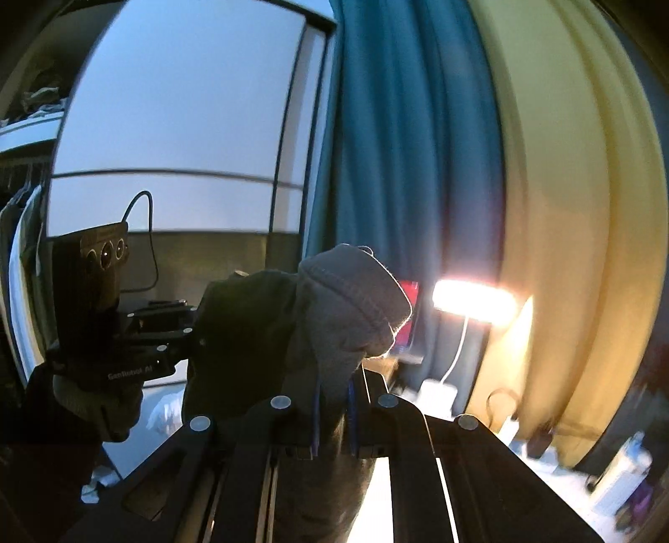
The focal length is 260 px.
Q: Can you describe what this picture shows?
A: Black gripper jaws hold up a dark, greyish piece of fabric in a room with a wardrobe, long curtains and a lit lamp.
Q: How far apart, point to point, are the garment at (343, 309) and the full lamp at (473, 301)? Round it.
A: 44 cm.
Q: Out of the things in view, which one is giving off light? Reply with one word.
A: Lamp
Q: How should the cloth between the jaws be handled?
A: Grip gently, without snagging it.
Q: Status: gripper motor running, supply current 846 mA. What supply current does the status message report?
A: The reported supply current is 846 mA.
